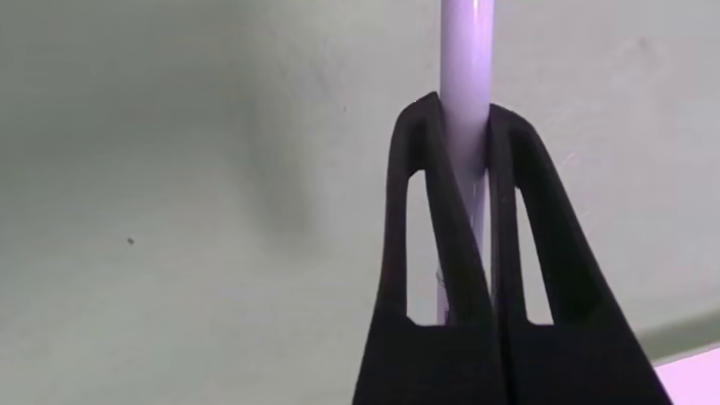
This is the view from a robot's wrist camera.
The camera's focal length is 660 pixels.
the point at 275,71 distance from viewpoint (m): 0.209
camera depth of the point at 307,106 (m): 0.213
depth reading for the point at 121,358 (m): 0.227
the point at 49,119 distance to camera (m): 0.206
extra depth of the point at 687,381 over the point at 246,117 (m): 0.042
the point at 663,346 depth estimate (m): 0.248
